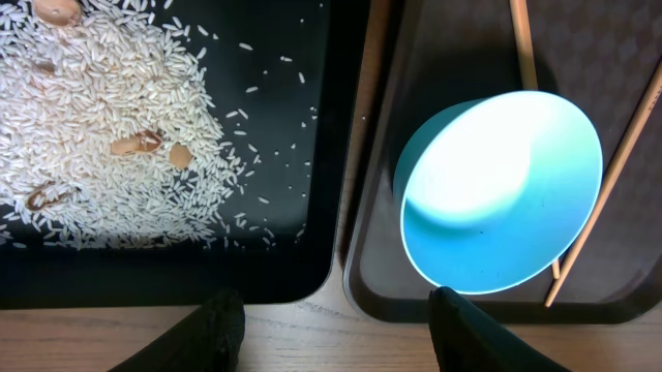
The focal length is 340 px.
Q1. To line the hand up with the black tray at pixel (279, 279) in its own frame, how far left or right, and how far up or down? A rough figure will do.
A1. left 3 centimetres / down 7 centimetres

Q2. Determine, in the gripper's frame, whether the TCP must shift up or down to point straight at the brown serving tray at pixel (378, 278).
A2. down

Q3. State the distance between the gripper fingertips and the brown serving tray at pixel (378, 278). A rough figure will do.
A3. 16 centimetres

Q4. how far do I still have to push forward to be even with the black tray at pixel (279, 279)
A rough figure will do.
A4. 9 centimetres

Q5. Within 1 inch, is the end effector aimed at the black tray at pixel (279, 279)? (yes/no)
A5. no

